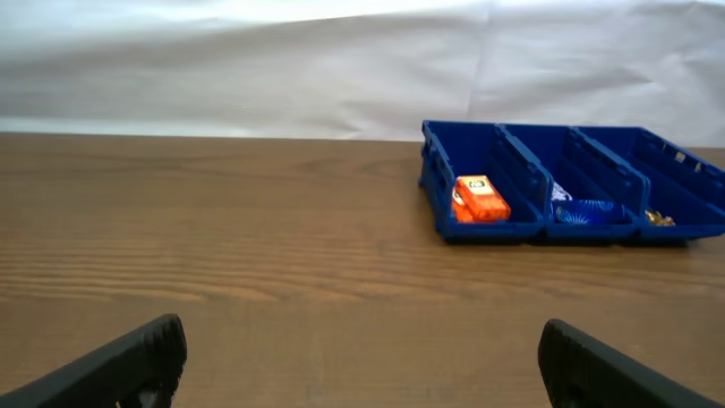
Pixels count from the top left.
Query: How distant is the blue three-compartment tray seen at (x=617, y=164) from the gripper fingertips?
Result: approx. 16.2 inches
